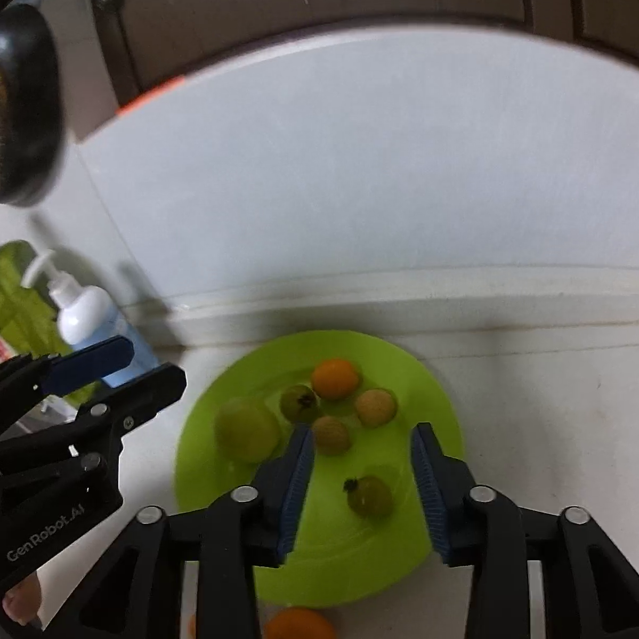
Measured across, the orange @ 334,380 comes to 36 millimeters.
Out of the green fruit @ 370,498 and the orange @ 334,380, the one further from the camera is the orange.
